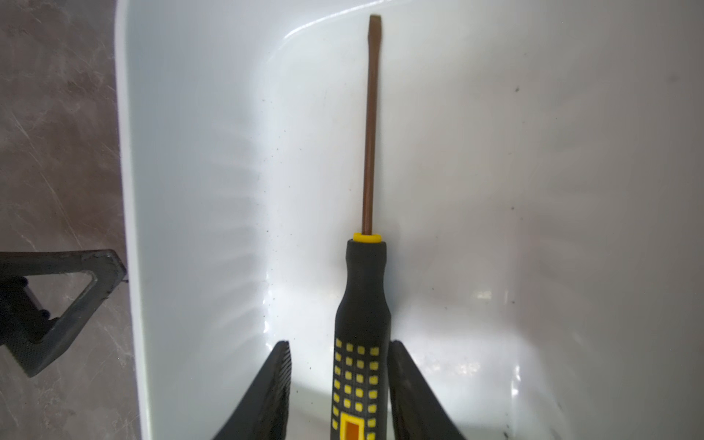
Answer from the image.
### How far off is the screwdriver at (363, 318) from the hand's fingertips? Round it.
2cm

